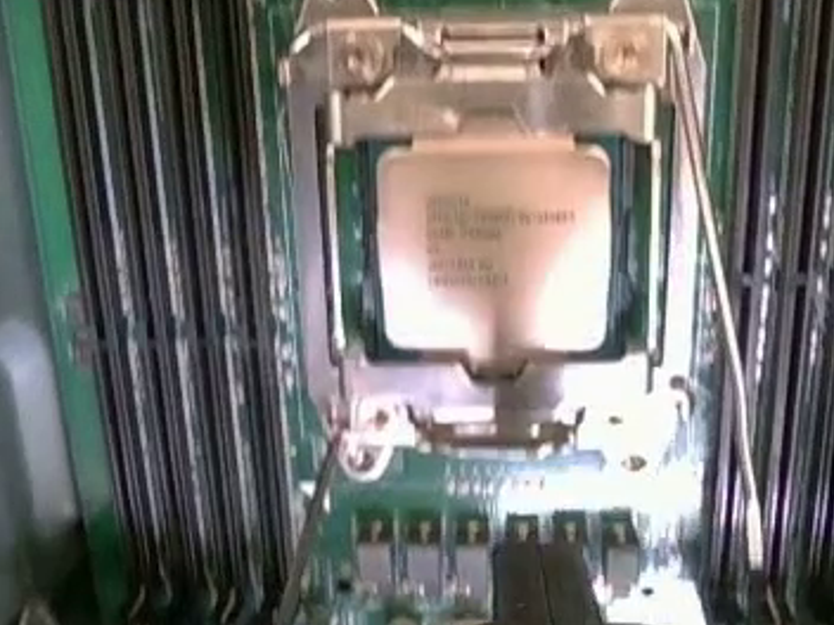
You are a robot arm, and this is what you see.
Q: Tell me if the cpu would slide into a 3.8 in opening without touching the sides.
a. No
b. Yes
A: b.
Q: Camera-to-cpu range?
a. 10.1 in
b. 6.8 in
A: b.
